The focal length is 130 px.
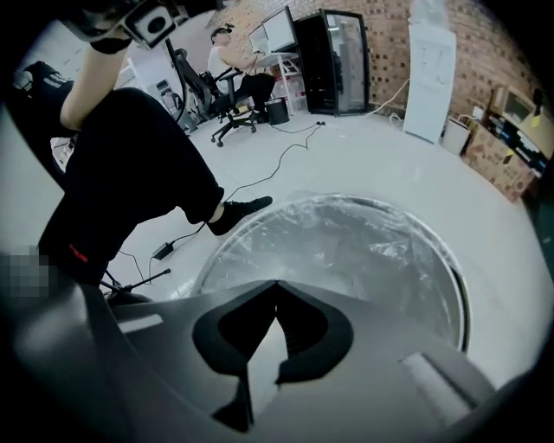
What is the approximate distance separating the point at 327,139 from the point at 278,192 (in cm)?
57.4

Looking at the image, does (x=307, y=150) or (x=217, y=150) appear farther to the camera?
(x=217, y=150)

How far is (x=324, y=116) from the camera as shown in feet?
3.65

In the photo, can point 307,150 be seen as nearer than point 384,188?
No

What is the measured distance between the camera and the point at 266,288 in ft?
0.30

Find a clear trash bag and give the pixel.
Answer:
[346, 252]

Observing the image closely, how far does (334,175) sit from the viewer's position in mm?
567

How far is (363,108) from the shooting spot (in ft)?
3.15

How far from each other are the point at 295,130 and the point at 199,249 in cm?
114.3

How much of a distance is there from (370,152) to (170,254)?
1216mm

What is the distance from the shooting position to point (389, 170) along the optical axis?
1.649 ft

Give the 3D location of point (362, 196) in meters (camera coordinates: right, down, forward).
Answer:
(0.334, -0.080, 0.459)

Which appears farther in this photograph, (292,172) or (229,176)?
(229,176)

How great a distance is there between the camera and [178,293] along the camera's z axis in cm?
41.4

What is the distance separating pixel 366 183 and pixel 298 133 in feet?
2.40

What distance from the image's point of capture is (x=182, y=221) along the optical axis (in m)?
0.66

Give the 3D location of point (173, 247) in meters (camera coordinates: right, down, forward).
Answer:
(-0.545, 0.158, 0.571)

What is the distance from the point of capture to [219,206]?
1.376ft
